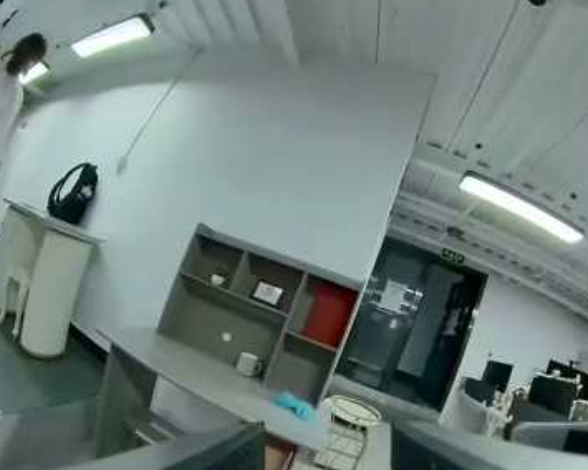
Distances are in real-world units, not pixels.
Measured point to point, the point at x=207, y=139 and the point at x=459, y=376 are 4.28 m apart.
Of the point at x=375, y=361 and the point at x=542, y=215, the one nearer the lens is the point at x=542, y=215.
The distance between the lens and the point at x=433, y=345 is 3.34 m.
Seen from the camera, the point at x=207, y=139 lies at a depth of 1.72 m.
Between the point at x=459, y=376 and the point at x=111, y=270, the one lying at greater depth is the point at x=459, y=376.
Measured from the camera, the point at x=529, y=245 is 2.28 m away.
